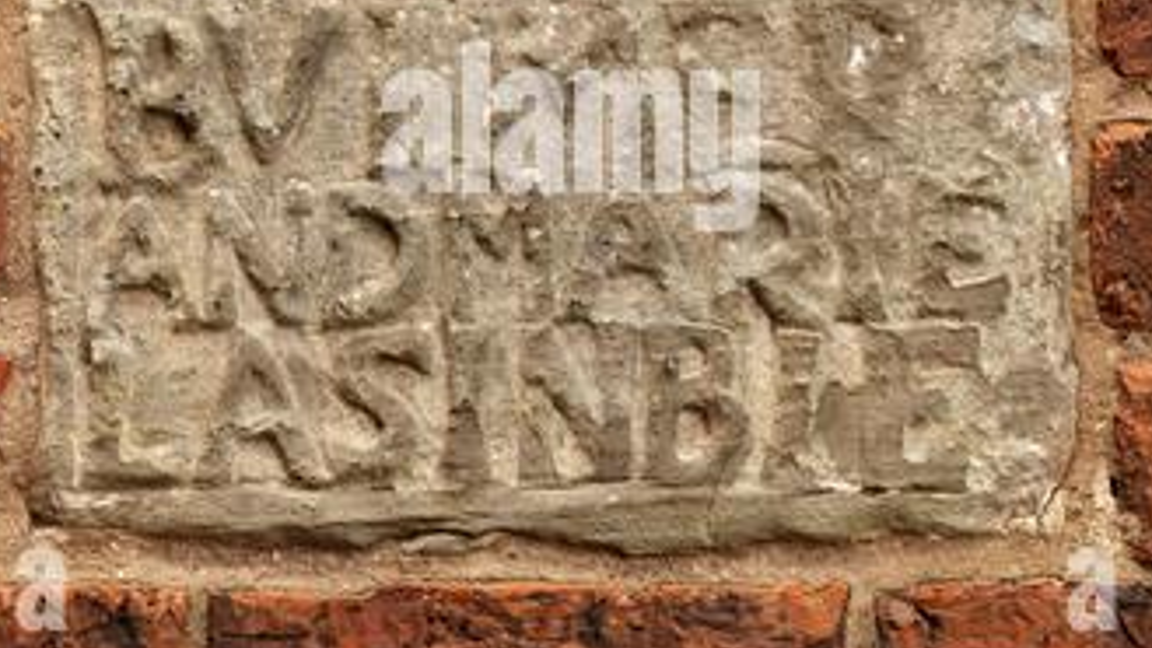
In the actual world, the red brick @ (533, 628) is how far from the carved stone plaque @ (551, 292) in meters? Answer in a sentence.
The distance of the red brick @ (533, 628) from the carved stone plaque @ (551, 292) is about 0.12 metres.

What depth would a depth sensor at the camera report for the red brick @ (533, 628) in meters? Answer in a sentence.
In camera coordinates, the red brick @ (533, 628) has a depth of 1.26 metres.

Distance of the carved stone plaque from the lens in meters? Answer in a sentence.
Along the camera's viewing axis, the carved stone plaque is 1.25 metres out.

